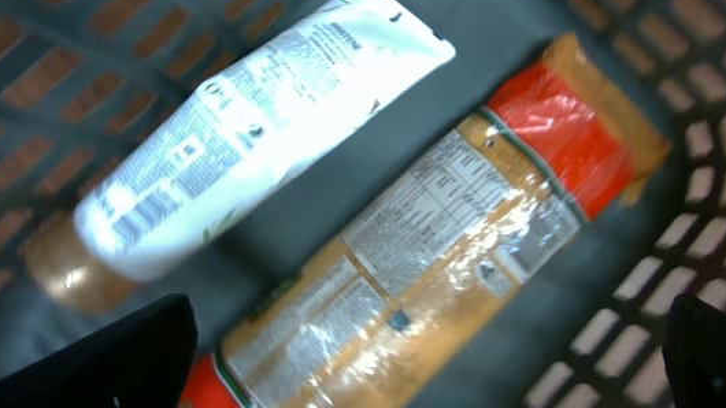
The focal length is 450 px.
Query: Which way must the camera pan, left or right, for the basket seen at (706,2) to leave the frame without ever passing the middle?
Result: left
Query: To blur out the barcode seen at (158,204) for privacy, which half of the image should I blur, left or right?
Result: left
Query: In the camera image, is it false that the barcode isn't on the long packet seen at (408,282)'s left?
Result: yes
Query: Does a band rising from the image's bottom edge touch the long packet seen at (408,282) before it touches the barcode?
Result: yes
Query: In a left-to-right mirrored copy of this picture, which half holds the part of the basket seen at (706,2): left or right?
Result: left
